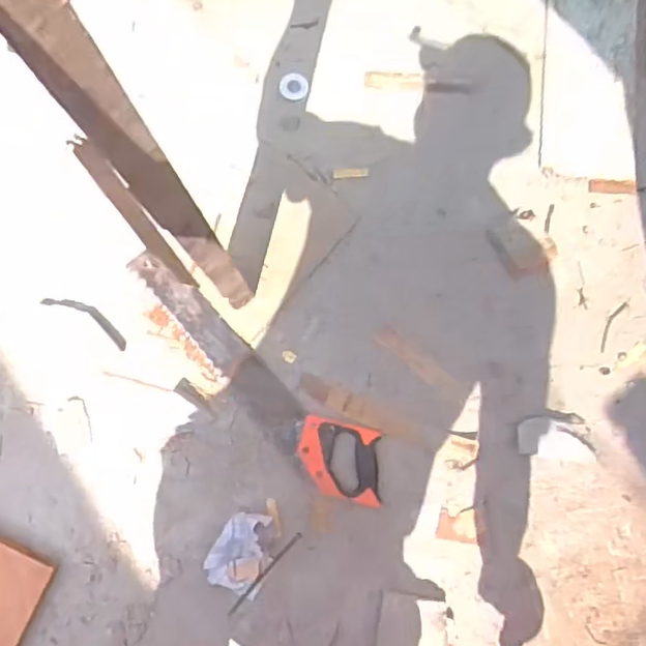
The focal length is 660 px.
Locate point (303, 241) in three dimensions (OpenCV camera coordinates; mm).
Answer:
(-33, -140, 1143)

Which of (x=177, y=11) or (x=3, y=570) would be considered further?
(x=177, y=11)

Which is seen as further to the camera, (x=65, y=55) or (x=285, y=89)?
(x=285, y=89)

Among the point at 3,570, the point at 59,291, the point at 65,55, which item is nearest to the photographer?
the point at 65,55

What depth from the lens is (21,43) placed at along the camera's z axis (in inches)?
14.13

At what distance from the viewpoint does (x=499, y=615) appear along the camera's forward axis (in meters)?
1.012

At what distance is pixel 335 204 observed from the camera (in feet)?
3.781

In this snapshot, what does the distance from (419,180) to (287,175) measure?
234mm

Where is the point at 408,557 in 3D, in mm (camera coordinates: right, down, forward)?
(133, 365, 1035)

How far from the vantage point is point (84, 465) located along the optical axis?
3.494ft

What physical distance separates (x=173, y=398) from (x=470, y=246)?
0.554 m

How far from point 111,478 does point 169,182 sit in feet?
2.013

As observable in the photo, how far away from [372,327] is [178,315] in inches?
12.82

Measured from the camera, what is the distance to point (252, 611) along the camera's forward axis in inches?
40.08

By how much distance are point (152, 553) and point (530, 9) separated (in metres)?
1.149

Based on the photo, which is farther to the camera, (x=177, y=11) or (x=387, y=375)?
(x=177, y=11)

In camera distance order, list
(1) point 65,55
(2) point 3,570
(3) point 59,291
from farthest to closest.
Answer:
(3) point 59,291 → (2) point 3,570 → (1) point 65,55

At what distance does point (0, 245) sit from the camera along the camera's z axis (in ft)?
3.811

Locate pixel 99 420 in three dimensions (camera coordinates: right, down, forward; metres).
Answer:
(-0.363, 0.159, 1.081)

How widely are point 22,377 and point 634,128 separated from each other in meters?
1.127

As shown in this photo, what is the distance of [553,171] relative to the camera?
1166 millimetres

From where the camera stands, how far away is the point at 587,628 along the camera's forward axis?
101.5 centimetres

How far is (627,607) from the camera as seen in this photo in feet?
3.346
